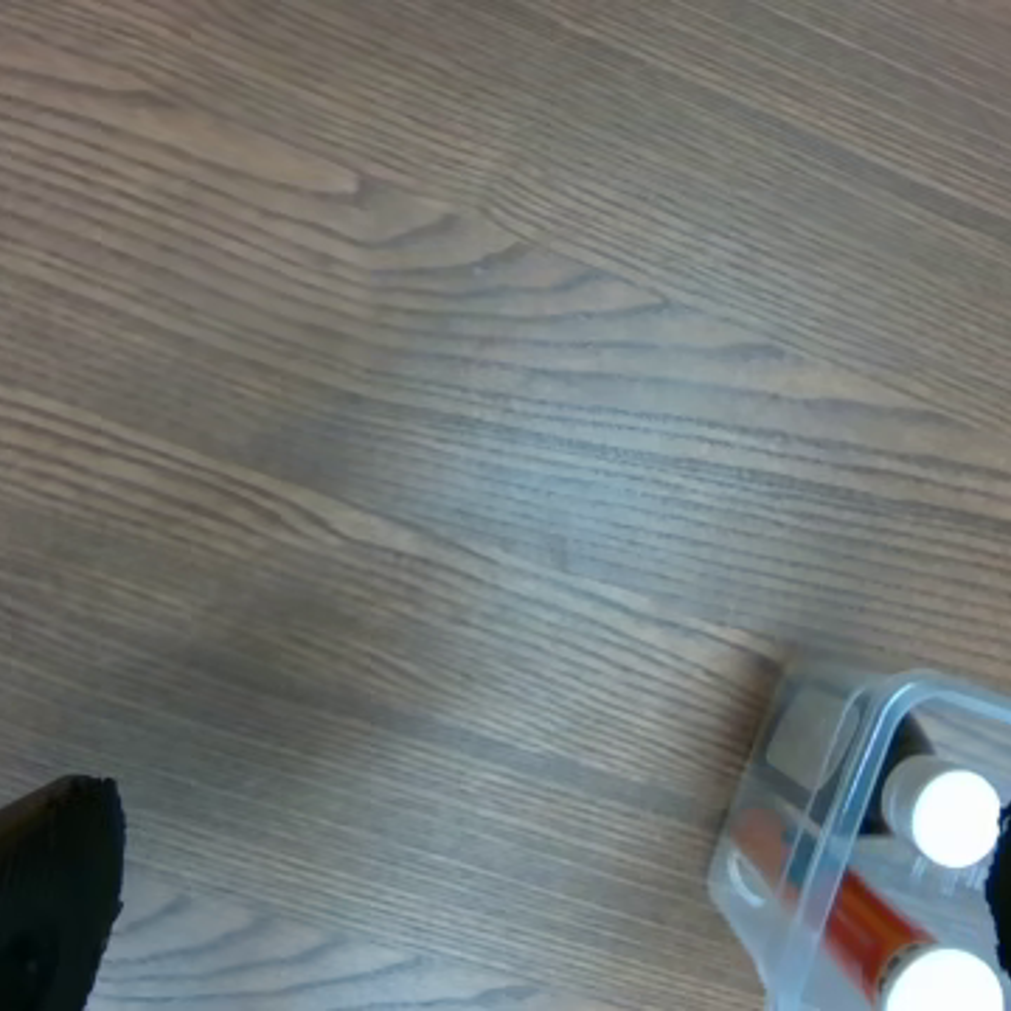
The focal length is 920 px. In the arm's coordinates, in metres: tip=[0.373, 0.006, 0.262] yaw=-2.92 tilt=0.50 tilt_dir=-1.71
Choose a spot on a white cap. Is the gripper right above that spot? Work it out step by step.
White cap: pixel (939, 798)
Spot straight below the gripper: (421, 598)
Offset right in the image ≈ 0.150 m
Offset up in the image ≈ -0.051 m
Image right, in the arm's axes = (cos(yaw), sin(yaw)) = (cos(-2.92), sin(-2.92)) = (-0.976, -0.220)
Image up, in the arm's axes = (-sin(yaw), cos(yaw)) = (0.220, -0.976)
Move = offset right * image right + offset up * image up = 0.150 * (-0.976, -0.220) + (-0.051) * (0.220, -0.976) = (-0.158, 0.017) m
Goal = tip + move = (0.373, 0.006) + (-0.158, 0.017) = (0.215, 0.023) m
Length of the move = sqrt((-0.158)^2 + 0.017^2) = 0.159 m
Lined up (within 0.02 m)? 0.159 >= 0.02, so no
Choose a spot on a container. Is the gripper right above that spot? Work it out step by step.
Container: pixel (835, 706)
Spot straight below the gripper: (421, 598)
Offset right in the image ≈ 0.163 m
Offset up in the image ≈ -0.042 m
Image right, in the arm's axes = (cos(yaw), sin(yaw)) = (cos(-2.92), sin(-2.92)) = (-0.976, -0.220)
Image up, in the arm's axes = (-sin(yaw), cos(yaw)) = (0.220, -0.976)
Move = offset right * image right + offset up * image up = 0.163 * (-0.976, -0.220) + (-0.042) * (0.220, -0.976) = (-0.168, 0.005) m
Goal = tip + move = (0.373, 0.006) + (-0.168, 0.005) = (0.205, 0.011) m
Length of the move = sqrt((-0.168)^2 + 0.005^2) = 0.168 m
Lined up (within 0.02 m)? 0.168 >= 0.02, so no
